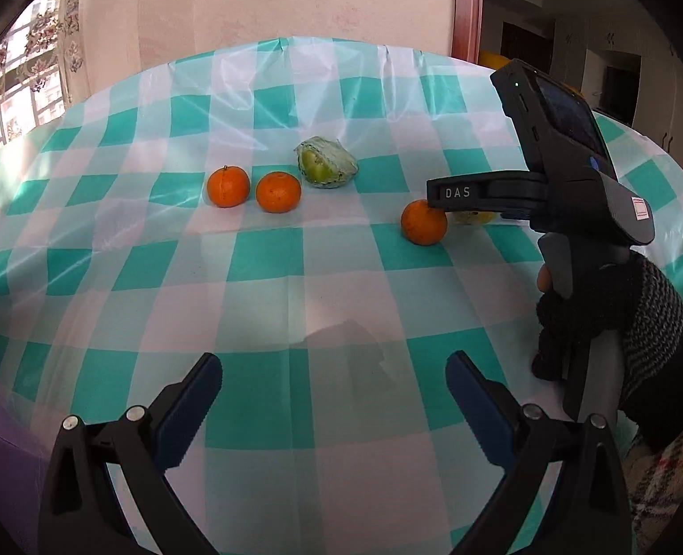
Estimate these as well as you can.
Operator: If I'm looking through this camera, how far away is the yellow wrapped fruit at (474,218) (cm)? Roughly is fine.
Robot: Around 23 cm
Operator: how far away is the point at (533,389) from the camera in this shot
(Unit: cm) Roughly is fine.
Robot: Around 13 cm
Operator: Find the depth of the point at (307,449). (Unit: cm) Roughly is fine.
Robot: Around 11 cm
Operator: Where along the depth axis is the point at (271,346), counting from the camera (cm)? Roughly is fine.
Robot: Around 15 cm
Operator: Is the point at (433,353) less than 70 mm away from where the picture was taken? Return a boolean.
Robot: False
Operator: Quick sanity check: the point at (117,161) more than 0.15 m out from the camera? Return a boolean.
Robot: True
